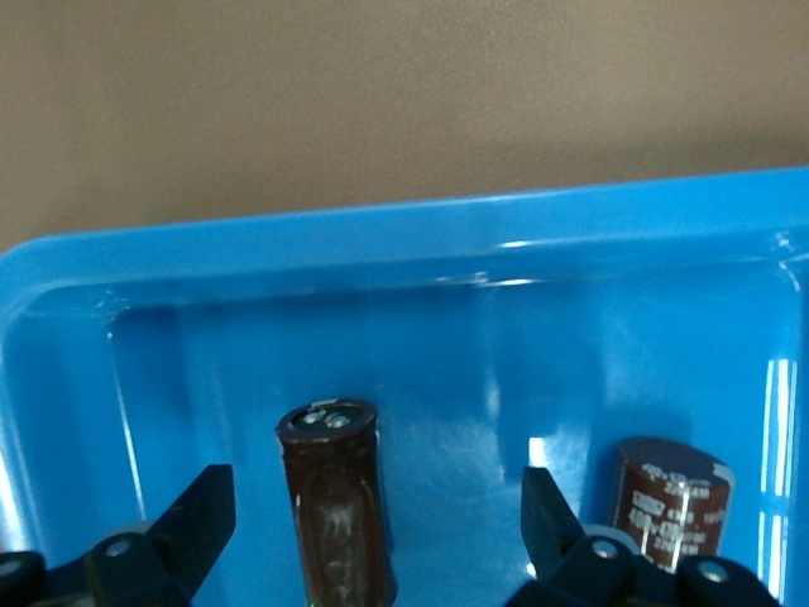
With x increasing rightward in the image, would sorting the list [the brown electrolytic capacitor at (675, 487), the dark electrolytic capacitor at (326, 436)] by descending x leave it unchanged? Return JSON.
Answer: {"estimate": "yes"}
Which half of the frame is the worse place to drop a tool that must not touch the brown electrolytic capacitor at (675, 487), right or left? Return JSON.
Answer: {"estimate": "right"}
